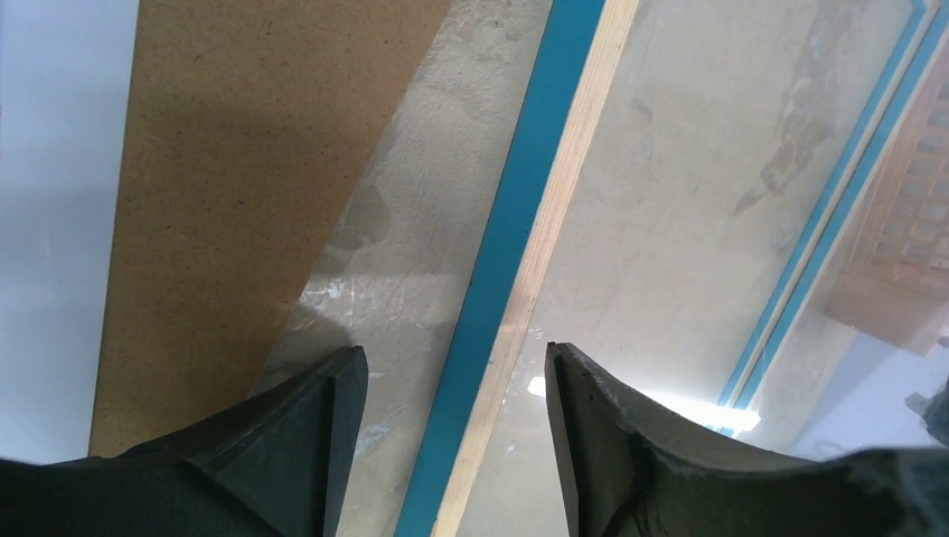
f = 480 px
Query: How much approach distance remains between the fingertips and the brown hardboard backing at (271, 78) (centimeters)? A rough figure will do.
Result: 2 centimetres
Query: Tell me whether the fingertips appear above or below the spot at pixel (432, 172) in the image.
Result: below
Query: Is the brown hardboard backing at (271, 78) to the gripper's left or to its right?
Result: left
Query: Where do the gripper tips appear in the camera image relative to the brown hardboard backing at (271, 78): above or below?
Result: below
